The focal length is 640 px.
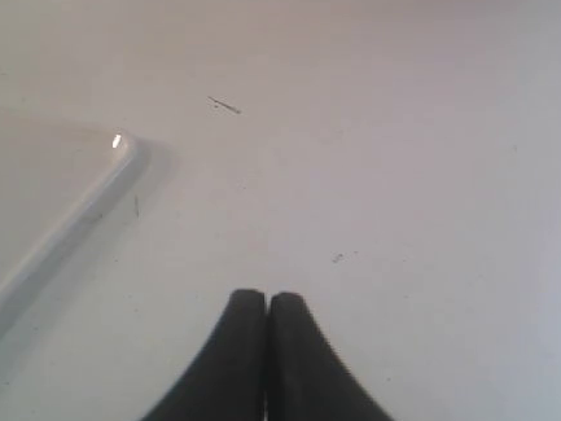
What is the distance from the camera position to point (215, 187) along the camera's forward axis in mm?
398

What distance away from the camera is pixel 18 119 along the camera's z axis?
0.473 metres

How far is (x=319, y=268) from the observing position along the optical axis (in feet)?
1.111

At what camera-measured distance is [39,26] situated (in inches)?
24.00

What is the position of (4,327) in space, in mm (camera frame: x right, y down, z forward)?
(-136, 57, 320)

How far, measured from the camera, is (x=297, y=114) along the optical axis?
1.502ft

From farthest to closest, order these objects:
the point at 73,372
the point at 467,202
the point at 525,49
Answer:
the point at 525,49, the point at 467,202, the point at 73,372

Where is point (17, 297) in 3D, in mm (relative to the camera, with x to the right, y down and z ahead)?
(-137, 45, 336)

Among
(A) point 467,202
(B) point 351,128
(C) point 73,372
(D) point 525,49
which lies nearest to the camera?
(C) point 73,372

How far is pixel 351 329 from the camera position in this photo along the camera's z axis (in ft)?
1.008

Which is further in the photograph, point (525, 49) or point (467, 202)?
point (525, 49)

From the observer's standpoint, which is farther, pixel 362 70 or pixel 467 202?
pixel 362 70

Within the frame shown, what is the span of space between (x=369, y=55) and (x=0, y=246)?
1.049ft

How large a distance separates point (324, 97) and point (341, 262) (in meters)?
0.175

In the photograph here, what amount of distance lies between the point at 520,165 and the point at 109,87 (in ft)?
1.027

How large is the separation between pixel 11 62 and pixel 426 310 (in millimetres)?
428

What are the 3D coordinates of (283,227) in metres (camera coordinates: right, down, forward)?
(0.001, 0.009, 0.365)

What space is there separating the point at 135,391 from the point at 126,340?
1.18 inches

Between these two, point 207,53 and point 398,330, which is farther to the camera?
point 207,53

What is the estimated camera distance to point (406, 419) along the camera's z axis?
27.2cm

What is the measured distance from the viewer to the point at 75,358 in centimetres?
30.4

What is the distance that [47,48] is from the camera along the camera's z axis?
1.875 feet

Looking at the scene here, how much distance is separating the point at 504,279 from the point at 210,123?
0.750 feet
